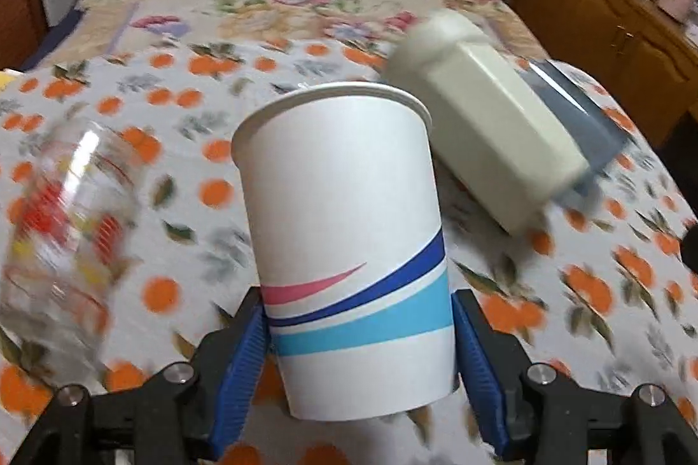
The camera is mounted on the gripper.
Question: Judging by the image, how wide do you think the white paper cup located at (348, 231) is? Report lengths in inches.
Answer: ~2.0 in

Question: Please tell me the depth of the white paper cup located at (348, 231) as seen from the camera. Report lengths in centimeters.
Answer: ~9.3 cm

